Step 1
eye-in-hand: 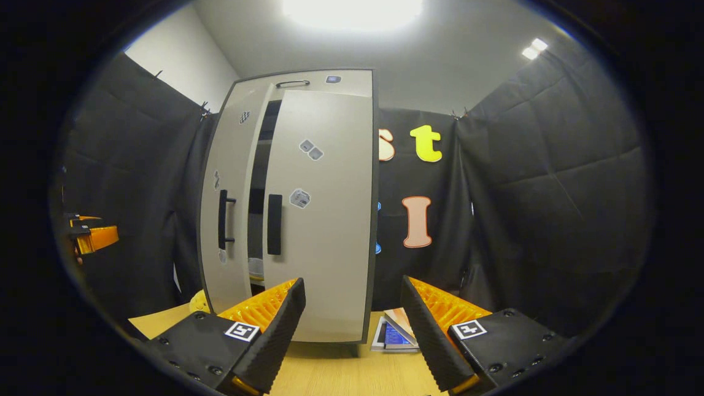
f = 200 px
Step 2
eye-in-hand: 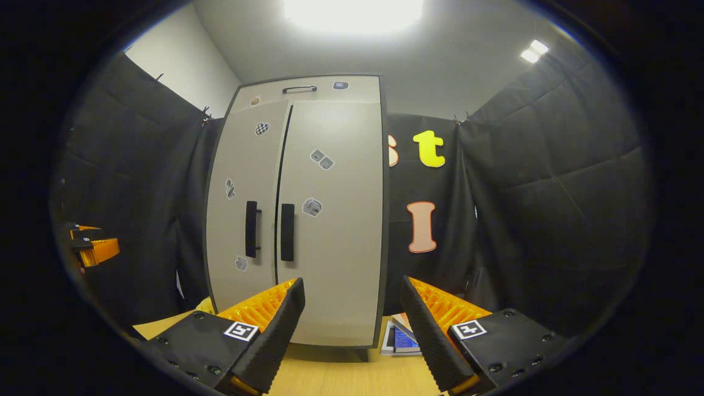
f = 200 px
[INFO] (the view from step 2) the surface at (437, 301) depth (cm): 9.9
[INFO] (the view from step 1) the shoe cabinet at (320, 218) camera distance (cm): 44.7
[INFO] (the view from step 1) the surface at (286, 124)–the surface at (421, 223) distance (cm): 89.9
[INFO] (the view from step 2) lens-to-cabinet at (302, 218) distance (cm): 45.9
